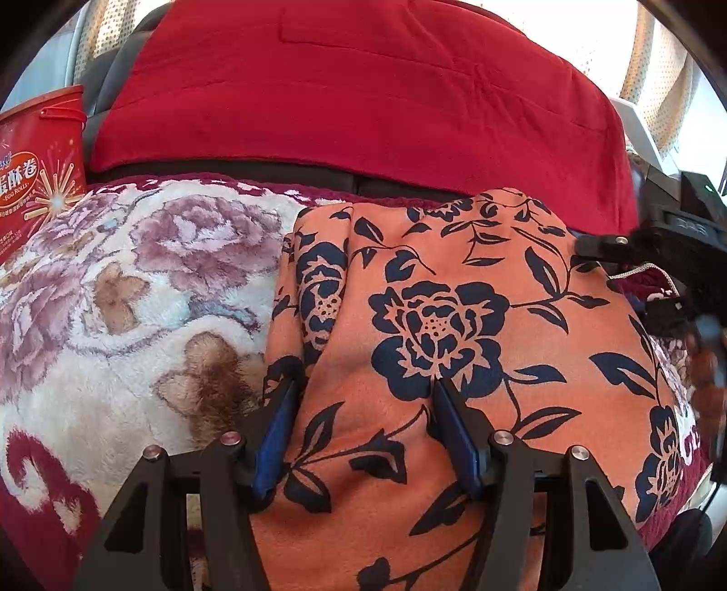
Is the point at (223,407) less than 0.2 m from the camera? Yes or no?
yes
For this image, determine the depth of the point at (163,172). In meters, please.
0.32
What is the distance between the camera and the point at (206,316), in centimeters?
15
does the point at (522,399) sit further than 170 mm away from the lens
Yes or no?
no
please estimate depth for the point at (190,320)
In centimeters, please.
14
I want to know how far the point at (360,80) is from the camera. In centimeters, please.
33
